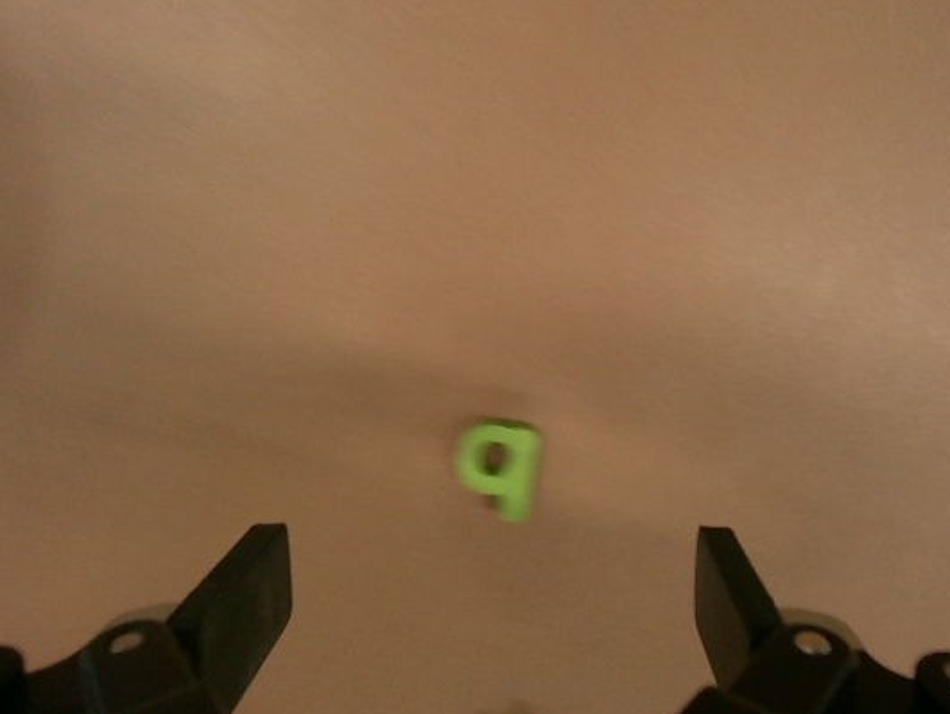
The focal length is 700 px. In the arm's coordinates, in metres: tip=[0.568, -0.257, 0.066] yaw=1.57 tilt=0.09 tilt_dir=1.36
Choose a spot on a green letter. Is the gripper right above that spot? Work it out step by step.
Green letter: at (508, 483)
Where the gripper would land: (488, 473)
Offset right in the picture ~ 0.006 m
Offset up in the picture ~ -0.004 m
Picture right, in the arm's axes = (cos(yaw), sin(yaw)) = (cos(1.57), sin(1.57)) = (0.001, 1.000)
Picture up, in the arm's axes = (-sin(yaw), cos(yaw)) = (-1.000, 0.001)
Move = offset right * picture right + offset up * picture up = 0.006 * (0.001, 1.000) + (-0.004) * (-1.000, 0.001) = (0.004, 0.006) m
Target = tip + move = (0.568, -0.257) + (0.004, 0.006) = (0.572, -0.251) m
Distance to move = sqrt(0.004**2 + 0.006**2) = 0.007 m
Lined up (within 0.02 m)? 0.007 < 0.02, so yes
